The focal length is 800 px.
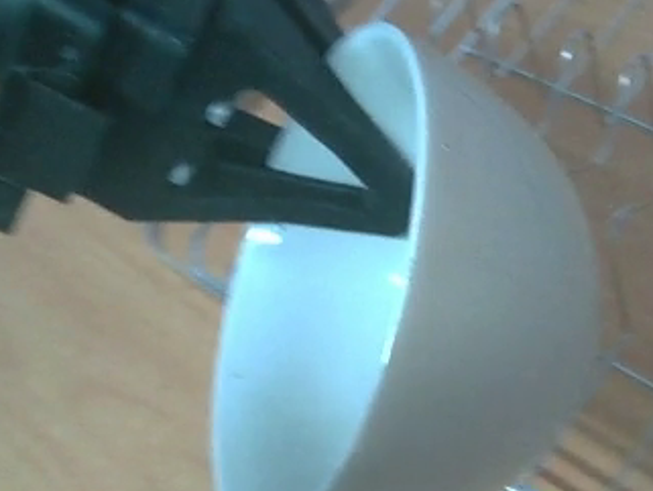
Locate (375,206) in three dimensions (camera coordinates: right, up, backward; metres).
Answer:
(0.013, 0.010, -0.213)

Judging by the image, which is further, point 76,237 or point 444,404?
point 76,237

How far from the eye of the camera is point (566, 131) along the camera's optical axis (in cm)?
40.7

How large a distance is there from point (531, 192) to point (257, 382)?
0.096 m

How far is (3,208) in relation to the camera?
17.8cm

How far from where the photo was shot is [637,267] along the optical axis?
0.362m

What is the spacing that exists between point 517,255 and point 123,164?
94 millimetres

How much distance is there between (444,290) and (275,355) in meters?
0.094

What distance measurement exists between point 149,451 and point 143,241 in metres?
0.118

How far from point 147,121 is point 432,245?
7.7cm

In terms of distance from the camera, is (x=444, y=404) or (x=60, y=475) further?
(x=60, y=475)

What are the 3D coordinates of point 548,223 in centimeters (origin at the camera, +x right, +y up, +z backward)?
(4.5, 0.4, -16.0)

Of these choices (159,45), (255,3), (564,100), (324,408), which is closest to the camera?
(159,45)

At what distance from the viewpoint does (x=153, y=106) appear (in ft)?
0.547

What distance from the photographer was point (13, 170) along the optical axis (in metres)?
0.171

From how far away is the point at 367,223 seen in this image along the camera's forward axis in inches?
8.49

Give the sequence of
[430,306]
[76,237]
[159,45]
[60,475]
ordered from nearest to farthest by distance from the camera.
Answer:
1. [430,306]
2. [159,45]
3. [60,475]
4. [76,237]

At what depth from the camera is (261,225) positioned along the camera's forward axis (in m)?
0.230

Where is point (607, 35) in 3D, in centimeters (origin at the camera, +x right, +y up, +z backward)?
(15.1, 11.2, -42.9)

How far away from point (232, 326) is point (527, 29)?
29.6 centimetres

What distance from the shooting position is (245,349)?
222mm

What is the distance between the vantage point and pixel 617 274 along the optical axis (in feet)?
1.186

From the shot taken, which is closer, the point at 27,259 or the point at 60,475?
the point at 60,475
